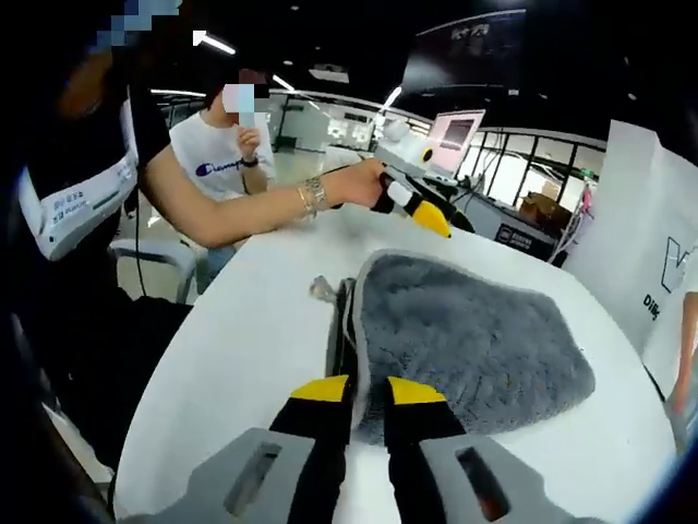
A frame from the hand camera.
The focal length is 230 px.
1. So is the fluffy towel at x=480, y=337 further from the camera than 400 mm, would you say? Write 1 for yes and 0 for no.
0
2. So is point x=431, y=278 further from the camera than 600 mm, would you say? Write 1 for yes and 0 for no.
0
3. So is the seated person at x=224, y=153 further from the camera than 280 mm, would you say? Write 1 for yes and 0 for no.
1
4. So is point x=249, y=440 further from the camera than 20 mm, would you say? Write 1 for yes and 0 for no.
1
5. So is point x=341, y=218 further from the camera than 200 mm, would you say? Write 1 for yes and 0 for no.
1
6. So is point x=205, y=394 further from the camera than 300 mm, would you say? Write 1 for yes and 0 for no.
0
